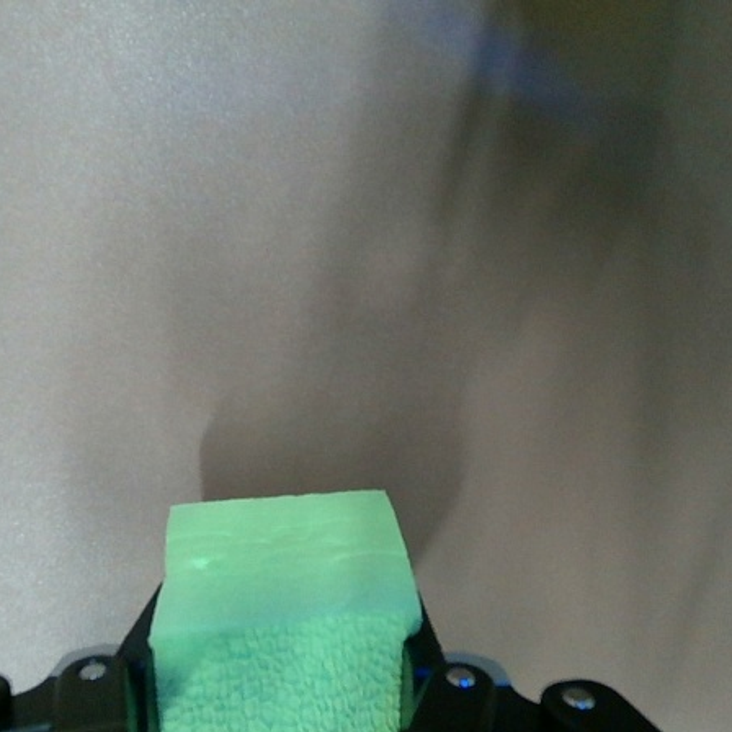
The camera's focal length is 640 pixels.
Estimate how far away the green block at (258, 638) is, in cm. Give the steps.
Actual size ≈ 5.2 cm
Edges: (151, 638), (406, 638)
Apparent size = 406 - 151 = 255 px
Distance from the camera = focal length · actual size / apparent size = 640 · 5.2 / 255 = 13.1 cm
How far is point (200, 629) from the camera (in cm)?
12.7
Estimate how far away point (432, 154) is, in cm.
18.5
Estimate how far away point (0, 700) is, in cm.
11.0
